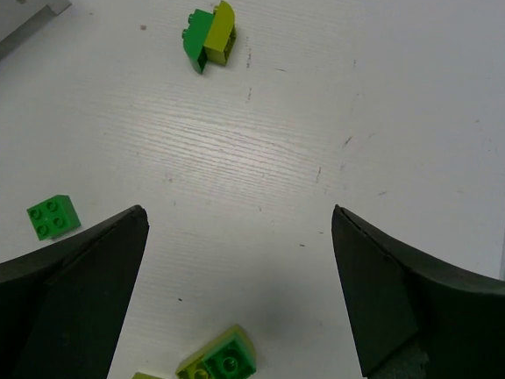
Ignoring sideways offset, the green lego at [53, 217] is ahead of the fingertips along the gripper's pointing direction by 3.3 inches.
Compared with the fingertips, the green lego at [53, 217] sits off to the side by 6.9 inches left.
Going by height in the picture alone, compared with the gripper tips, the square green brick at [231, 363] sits lower.
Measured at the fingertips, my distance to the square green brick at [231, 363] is 7.5 inches.
